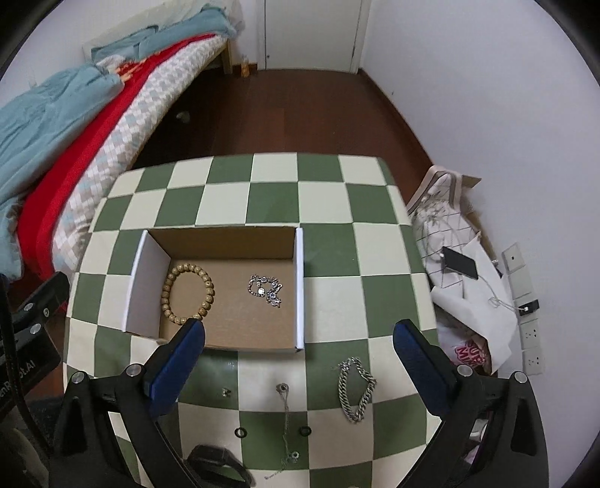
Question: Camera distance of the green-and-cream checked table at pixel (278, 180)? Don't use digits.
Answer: Three hundred fifty-nine millimetres

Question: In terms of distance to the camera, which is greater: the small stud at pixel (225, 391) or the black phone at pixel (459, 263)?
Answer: The black phone

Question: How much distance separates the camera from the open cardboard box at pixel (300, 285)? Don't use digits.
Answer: Two hundred eight millimetres

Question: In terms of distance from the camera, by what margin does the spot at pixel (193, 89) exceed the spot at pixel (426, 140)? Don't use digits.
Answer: Four hundred thirty-eight millimetres

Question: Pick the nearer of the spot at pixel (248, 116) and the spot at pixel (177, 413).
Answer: The spot at pixel (177, 413)

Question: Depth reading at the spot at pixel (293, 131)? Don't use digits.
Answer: One thousand one hundred twenty-nine millimetres

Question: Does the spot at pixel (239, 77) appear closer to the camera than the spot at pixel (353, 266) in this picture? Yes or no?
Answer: No

